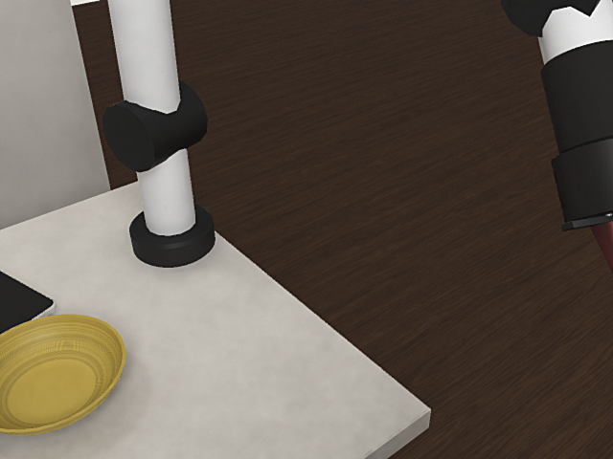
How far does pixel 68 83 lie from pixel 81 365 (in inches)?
22.15

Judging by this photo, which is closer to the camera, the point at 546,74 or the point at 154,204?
the point at 546,74

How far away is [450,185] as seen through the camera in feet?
8.759

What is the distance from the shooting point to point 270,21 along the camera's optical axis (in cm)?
451.5

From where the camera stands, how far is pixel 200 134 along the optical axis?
74.2cm

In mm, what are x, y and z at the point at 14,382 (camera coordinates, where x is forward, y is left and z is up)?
(631, 282, -148)

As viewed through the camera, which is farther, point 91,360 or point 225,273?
point 225,273

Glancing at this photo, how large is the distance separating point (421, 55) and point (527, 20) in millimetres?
3541

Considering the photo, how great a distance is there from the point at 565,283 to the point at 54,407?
1.888m

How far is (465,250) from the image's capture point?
2307 mm

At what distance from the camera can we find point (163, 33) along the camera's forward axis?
651 mm

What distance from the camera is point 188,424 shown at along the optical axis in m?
0.593

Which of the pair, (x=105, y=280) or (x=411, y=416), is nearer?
(x=411, y=416)

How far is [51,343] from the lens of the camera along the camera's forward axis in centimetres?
66.1

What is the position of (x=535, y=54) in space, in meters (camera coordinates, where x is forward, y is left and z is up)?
(3.924, -1.379, 1.057)

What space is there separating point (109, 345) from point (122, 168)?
90.10 inches

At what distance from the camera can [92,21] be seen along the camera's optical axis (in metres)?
4.564
